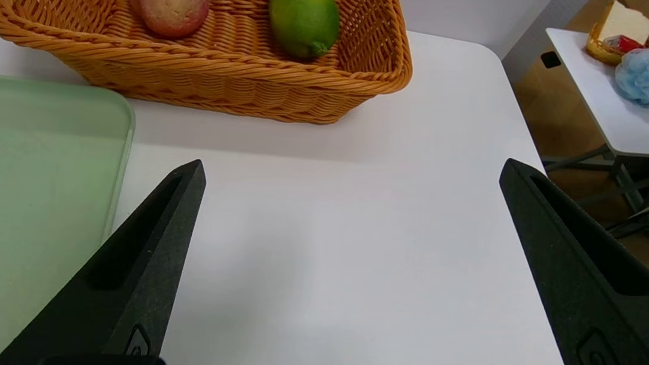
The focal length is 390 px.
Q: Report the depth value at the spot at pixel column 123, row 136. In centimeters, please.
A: Its depth is about 31.6 centimeters.
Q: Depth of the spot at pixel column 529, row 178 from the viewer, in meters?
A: Close to 0.114 meters.
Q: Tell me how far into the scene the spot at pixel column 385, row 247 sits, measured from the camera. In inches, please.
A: Estimated at 12.7 inches.
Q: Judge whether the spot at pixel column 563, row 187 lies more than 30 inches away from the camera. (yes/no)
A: yes
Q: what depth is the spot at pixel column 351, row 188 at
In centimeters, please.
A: 34.7 centimeters or so.
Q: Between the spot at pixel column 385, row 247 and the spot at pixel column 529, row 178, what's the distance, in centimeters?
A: Just about 21.5 centimeters.
